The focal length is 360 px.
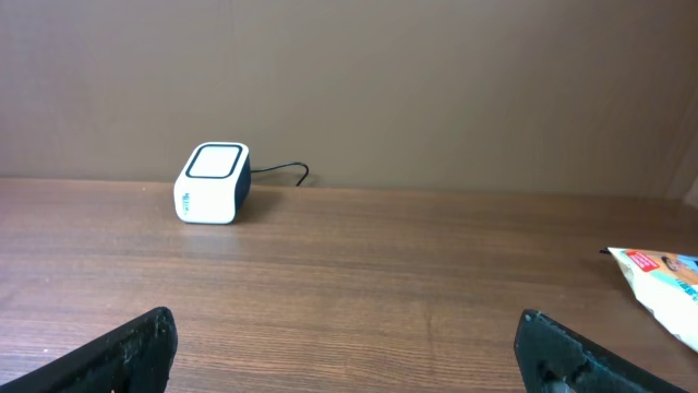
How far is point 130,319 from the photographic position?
348 mm

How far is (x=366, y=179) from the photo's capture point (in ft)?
2.121

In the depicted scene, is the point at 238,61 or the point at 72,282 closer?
the point at 72,282

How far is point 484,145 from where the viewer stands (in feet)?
1.987

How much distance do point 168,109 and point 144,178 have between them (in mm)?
152

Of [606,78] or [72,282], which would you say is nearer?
[72,282]

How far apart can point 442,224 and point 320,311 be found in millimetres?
248

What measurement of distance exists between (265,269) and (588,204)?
0.533 metres

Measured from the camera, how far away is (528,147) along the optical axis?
60.3 cm

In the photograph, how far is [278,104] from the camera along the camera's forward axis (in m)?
0.598

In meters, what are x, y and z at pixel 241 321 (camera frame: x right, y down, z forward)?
(-0.103, 0.124, 0.348)

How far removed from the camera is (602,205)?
587 millimetres

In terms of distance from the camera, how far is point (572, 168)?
0.612m

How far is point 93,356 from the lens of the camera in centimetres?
6.6

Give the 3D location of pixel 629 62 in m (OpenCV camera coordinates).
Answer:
(0.434, -0.203, 0.535)

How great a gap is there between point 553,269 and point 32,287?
60.3 centimetres

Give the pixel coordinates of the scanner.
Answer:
(213, 182)
